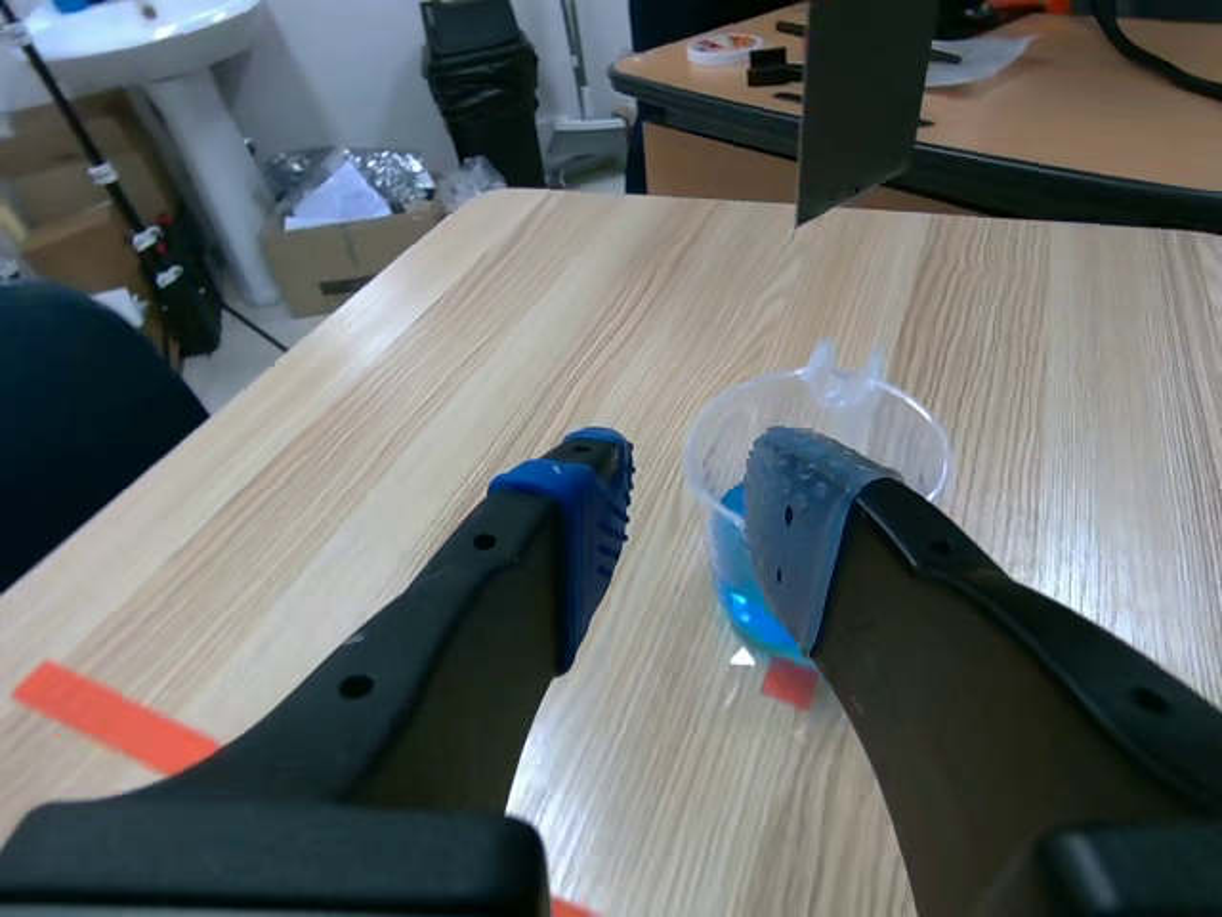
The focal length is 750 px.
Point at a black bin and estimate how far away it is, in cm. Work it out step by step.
Pixel: (482, 65)
Endpoints: (433, 96), (534, 90)
Apparent size = √((534 − 433)² + (96 − 90)²) = 101 px
Actual size ≈ 28.5 cm
Distance from the camera = focal length × actual size / apparent size = 750 × 28.5 / 101 = 211.6 cm
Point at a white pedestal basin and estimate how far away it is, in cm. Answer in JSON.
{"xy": [107, 46], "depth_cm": 173.1}
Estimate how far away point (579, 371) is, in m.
0.466
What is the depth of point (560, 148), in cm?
248.6
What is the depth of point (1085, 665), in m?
0.077
